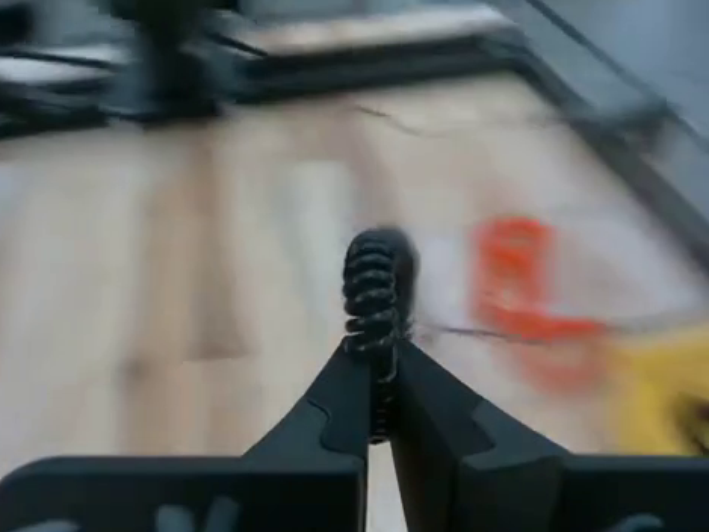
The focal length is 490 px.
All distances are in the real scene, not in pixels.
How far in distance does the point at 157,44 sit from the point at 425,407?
0.456m

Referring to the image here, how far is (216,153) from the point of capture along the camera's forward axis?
434mm

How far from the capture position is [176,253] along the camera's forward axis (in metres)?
0.354

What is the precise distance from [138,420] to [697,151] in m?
0.458

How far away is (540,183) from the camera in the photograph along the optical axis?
0.412 metres

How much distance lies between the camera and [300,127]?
46.1 cm

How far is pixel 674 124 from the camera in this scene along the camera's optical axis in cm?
42.8

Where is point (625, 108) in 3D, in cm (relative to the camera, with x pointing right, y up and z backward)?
(23.5, 13.8, -44.0)

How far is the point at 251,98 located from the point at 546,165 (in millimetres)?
279

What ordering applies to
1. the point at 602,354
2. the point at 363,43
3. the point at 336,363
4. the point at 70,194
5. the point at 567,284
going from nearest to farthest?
the point at 336,363 → the point at 602,354 → the point at 567,284 → the point at 70,194 → the point at 363,43

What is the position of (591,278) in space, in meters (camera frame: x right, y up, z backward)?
(0.162, -0.009, -0.344)

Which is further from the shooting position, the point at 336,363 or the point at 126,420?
the point at 126,420

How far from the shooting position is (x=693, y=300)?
333mm

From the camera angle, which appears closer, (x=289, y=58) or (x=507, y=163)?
(x=507, y=163)

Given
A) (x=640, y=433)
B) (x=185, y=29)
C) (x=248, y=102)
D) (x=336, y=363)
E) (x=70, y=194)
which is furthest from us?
(x=248, y=102)

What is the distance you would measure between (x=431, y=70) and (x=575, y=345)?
1.060ft

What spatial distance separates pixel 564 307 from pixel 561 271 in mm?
32

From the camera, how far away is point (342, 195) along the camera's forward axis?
1.306ft

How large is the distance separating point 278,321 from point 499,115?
0.305 meters

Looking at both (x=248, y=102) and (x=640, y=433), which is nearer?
(x=640, y=433)

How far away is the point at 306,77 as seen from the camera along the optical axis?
49.1cm

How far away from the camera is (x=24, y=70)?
446 mm

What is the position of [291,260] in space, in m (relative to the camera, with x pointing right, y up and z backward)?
(-0.046, 0.004, -0.351)
